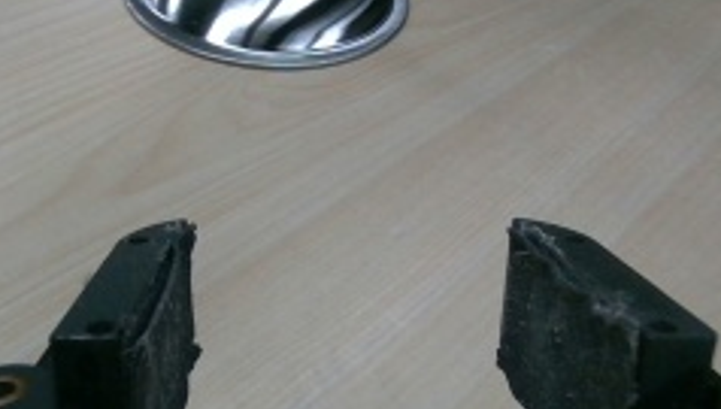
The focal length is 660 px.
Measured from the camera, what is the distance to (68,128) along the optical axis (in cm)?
25.0

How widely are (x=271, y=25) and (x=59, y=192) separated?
0.13 m

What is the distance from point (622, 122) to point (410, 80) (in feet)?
0.33

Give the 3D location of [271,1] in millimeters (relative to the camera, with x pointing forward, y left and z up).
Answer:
(321, 44, 99)

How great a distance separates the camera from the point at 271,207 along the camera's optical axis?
24.0cm

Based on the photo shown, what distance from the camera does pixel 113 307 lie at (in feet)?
0.24

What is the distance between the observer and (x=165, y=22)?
0.30 meters

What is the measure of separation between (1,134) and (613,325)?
23.8 centimetres

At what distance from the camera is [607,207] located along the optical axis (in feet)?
0.89

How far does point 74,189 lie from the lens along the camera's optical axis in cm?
22.9

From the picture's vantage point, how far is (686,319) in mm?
75

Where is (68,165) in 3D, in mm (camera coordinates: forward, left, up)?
(237, 109, 15)

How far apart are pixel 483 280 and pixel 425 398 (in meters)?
0.05

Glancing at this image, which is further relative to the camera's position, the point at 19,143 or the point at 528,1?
the point at 528,1

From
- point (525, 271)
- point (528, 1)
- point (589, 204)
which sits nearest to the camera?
point (525, 271)

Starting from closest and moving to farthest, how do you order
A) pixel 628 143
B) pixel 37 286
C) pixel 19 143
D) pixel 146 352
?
pixel 146 352, pixel 37 286, pixel 19 143, pixel 628 143

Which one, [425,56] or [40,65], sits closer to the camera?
[40,65]

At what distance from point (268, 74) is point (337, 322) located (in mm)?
134

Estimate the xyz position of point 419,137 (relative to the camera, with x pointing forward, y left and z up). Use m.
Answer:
(0.283, -0.024, 0.028)

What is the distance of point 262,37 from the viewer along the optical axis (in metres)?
0.30

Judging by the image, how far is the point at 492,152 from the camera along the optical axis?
0.28m

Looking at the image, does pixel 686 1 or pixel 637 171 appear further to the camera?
pixel 686 1

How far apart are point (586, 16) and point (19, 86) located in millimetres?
298
